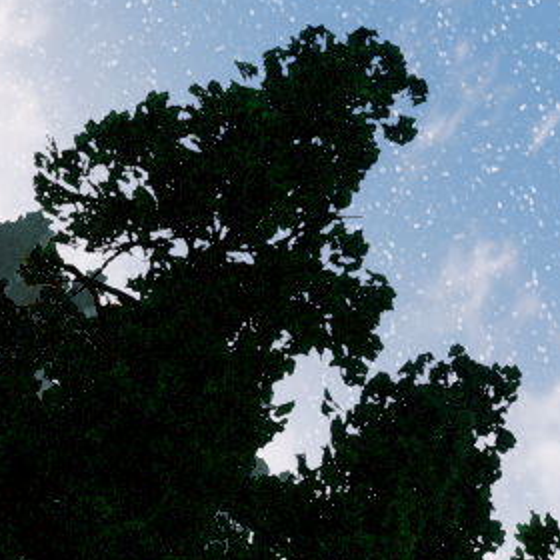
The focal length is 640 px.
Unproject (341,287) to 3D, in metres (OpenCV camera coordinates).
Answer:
(2.86, 0.05, 31.28)

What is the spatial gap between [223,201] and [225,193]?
58 centimetres

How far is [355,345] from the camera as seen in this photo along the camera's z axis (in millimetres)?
35443

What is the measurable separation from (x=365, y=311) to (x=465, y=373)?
1779 cm

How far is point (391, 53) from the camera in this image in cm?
4484

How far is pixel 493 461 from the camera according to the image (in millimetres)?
46265

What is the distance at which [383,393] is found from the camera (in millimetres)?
28819

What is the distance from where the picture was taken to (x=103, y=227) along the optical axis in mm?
35277

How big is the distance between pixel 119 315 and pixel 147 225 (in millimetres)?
5449

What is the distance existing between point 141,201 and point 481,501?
87.1 feet

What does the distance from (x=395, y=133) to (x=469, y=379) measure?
18.0m

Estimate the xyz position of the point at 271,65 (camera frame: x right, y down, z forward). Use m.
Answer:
(-0.59, -13.58, 38.32)

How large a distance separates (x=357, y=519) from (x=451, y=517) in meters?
17.2

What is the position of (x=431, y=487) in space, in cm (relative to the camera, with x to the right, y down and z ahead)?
(608, 794, 2865)

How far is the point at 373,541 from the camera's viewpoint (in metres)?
22.6

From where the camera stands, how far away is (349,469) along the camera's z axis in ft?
80.9

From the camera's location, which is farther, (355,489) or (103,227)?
(103,227)

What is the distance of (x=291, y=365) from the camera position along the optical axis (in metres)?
27.9

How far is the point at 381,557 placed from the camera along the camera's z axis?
71.1 ft
